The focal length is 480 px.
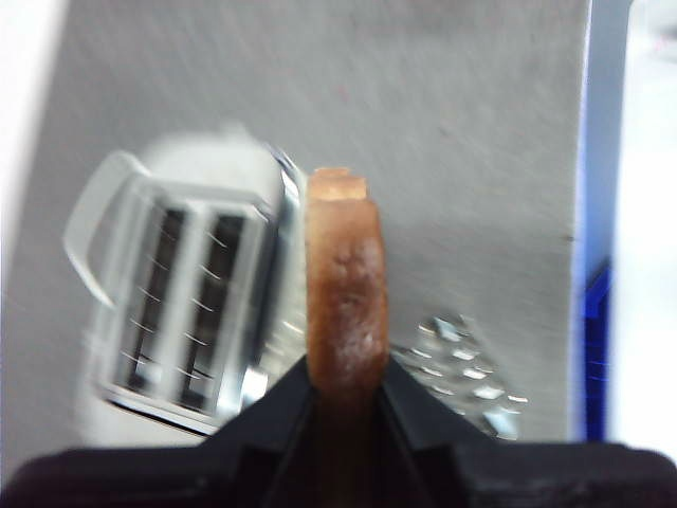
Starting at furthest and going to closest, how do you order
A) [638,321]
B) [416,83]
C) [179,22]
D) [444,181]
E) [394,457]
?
[179,22]
[416,83]
[444,181]
[638,321]
[394,457]

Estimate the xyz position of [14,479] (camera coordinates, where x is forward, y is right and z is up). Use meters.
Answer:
(0.054, -0.037, -0.025)

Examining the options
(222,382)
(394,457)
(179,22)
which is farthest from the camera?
(179,22)

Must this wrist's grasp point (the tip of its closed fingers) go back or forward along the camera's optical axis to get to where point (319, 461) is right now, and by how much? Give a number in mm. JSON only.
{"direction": "back", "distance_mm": 31}

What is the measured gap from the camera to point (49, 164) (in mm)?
722

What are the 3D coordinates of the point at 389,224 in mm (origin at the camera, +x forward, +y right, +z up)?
(501, 45, 31)

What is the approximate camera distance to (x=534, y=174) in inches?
18.02

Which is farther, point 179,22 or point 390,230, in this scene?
point 179,22

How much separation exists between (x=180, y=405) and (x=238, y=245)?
0.117m

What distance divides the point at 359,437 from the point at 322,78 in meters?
0.535

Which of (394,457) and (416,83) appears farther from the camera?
(416,83)

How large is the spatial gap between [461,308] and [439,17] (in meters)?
0.323

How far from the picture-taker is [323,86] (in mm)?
571

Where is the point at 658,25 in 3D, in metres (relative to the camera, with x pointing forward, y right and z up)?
(0.448, 0.292, 0.214)

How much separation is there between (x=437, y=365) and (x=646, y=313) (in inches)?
7.10

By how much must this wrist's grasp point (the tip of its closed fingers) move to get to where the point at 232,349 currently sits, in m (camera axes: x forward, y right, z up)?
(0.193, -0.077, -0.038)

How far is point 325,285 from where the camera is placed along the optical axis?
95mm

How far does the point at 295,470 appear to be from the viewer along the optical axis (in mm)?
86

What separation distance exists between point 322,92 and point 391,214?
181 millimetres

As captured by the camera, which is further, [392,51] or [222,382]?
[392,51]

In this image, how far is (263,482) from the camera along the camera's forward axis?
6.8 cm

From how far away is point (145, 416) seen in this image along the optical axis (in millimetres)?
339

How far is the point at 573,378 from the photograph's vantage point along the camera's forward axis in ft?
1.341

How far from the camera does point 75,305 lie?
2.096 feet

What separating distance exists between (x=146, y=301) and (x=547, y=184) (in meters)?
0.369

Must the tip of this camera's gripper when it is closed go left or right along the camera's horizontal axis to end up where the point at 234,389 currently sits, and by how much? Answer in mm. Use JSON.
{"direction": "left", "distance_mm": 74}

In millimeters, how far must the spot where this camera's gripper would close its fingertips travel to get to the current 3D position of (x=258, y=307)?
203
